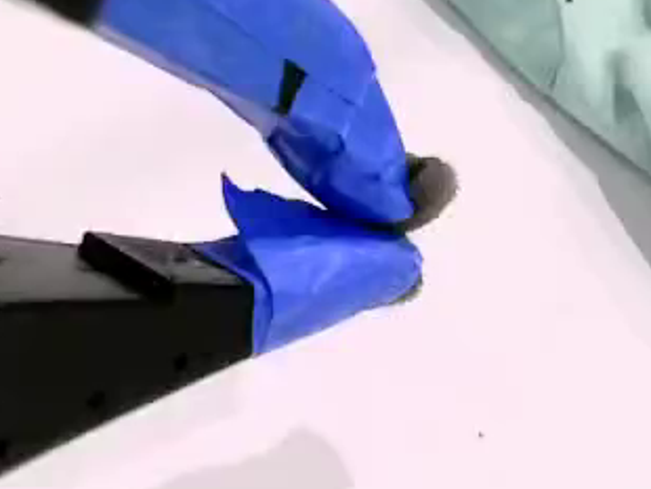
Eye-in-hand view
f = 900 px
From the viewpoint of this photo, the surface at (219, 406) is 159 mm away.
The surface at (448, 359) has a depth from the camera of 161 mm.
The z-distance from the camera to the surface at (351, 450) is 150 mm.
